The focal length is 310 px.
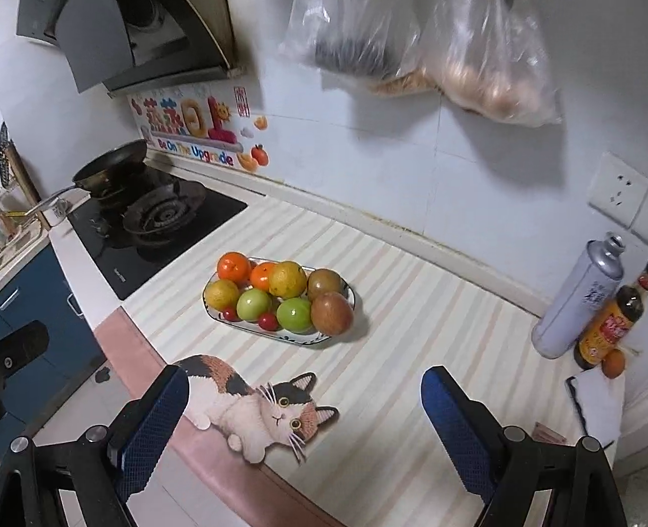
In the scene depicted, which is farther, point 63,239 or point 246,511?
point 63,239

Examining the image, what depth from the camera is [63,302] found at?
3.205 ft

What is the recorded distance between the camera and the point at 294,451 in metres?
0.361

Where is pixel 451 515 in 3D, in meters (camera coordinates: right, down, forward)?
(0.175, 0.320, 0.276)

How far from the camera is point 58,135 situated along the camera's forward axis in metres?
0.796

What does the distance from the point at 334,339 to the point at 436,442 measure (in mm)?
230

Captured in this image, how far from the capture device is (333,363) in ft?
1.506

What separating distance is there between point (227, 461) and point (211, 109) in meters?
0.819

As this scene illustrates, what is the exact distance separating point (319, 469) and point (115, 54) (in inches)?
34.89

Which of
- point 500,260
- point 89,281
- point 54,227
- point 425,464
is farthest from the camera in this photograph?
point 54,227

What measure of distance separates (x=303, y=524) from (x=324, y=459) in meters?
0.098

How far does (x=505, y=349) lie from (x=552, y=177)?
0.291 metres

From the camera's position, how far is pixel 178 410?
9.6cm

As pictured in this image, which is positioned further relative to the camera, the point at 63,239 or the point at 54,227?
the point at 54,227

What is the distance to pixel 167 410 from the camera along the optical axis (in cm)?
8.8

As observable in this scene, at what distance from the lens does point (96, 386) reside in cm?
117.0

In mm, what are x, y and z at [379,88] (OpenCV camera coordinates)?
(86, -263, 406)

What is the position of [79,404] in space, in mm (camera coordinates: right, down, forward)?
(-1243, 701, 1082)

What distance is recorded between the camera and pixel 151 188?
914 millimetres

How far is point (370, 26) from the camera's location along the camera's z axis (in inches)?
11.89

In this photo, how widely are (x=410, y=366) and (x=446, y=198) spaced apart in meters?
0.290

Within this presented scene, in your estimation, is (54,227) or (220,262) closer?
(220,262)

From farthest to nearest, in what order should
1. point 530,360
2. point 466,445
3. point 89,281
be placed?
point 89,281, point 530,360, point 466,445
